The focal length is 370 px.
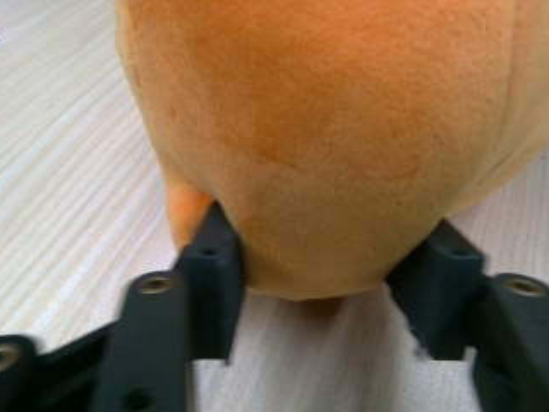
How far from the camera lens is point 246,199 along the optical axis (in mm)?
74

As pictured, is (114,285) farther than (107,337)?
Yes

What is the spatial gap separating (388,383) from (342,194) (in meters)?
0.07

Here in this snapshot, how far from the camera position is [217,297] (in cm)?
7.2

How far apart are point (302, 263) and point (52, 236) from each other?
12.1 centimetres

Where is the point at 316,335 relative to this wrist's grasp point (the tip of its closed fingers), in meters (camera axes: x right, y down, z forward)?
(0.000, 0.032, 0.001)

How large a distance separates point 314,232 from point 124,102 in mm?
171

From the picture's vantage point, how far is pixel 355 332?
113mm

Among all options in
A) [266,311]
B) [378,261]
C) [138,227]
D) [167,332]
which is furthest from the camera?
[138,227]

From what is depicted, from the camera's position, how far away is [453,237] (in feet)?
0.25

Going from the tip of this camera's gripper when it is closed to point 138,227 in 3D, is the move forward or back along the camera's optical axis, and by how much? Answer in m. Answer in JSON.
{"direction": "forward", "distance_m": 0.037}

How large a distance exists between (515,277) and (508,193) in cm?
8.2

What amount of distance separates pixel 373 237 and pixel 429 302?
1.6cm

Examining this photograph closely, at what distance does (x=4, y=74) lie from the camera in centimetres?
24.5

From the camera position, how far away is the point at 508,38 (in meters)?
0.06

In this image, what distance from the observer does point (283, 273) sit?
8.3cm

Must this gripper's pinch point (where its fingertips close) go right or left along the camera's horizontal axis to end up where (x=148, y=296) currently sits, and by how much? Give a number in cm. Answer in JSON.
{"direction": "left", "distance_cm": 3.5}

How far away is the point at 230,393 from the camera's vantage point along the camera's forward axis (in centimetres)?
10.7

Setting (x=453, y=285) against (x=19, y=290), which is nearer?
(x=453, y=285)

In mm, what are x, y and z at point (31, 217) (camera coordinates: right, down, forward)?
(-104, 5, 162)

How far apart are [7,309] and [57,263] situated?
0.071 ft

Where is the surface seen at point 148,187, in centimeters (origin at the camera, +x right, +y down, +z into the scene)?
(-5.4, -0.8, 16.2)

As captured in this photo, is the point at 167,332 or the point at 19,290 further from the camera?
the point at 19,290

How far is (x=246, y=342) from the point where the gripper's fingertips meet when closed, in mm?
41

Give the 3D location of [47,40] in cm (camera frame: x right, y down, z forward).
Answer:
(-16.2, -11.8, 26.9)

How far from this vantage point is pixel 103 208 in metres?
0.16

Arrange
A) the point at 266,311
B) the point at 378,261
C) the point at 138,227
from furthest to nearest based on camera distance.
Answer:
the point at 138,227, the point at 266,311, the point at 378,261
